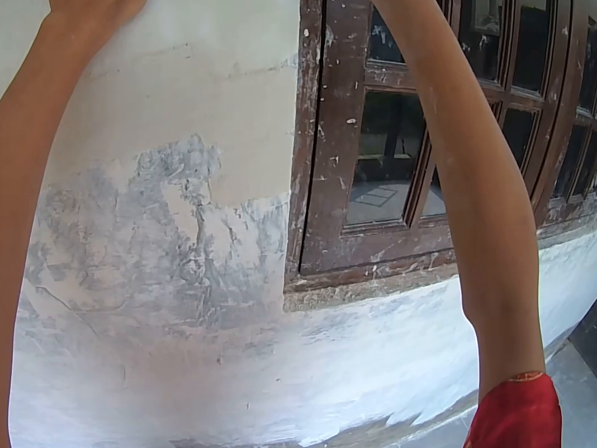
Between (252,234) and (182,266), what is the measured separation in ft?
0.293

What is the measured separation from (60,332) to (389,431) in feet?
4.043

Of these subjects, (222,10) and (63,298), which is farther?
(63,298)

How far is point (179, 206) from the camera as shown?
33.2 centimetres

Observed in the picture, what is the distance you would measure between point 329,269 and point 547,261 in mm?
669

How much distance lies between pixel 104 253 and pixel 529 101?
660 mm

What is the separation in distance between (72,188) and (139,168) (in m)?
0.073

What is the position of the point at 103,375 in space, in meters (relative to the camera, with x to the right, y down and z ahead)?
(-0.309, 0.256, 0.459)

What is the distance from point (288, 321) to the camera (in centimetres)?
48.5

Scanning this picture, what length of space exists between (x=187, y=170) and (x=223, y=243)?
0.098 metres

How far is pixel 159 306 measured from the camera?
400 mm

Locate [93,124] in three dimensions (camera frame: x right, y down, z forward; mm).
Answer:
(-179, -89, 256)

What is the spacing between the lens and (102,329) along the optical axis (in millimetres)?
397

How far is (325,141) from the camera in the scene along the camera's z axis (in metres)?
0.380

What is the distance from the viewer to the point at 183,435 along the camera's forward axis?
66.9 centimetres

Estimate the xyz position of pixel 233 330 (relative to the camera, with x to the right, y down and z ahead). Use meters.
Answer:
(-0.088, 0.149, 0.458)

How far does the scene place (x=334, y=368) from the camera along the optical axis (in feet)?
2.051

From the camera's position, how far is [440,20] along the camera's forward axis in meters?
0.179

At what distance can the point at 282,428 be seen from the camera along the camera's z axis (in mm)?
767
